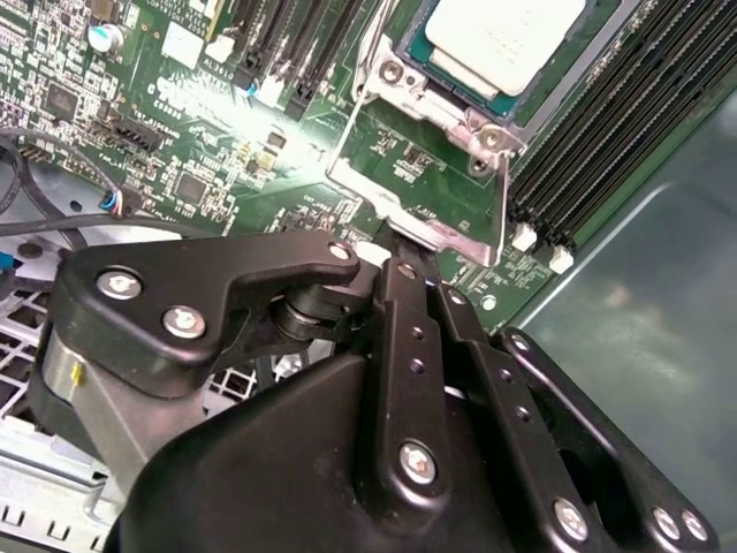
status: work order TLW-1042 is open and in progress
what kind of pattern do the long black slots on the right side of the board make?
they form a row of parallel diagonal stripes.
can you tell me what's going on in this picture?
a black robotic hand is reaching toward a metal lever frame on a green circuit board inside an open computer chassis.
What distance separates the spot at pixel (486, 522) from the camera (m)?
0.067 m
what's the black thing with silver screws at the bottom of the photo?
a robotic hand
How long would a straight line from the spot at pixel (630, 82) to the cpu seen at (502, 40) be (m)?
0.053 m
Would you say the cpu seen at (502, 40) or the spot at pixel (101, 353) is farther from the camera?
the cpu seen at (502, 40)
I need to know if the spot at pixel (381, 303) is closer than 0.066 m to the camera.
no
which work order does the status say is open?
the open work order is TLW-1042.
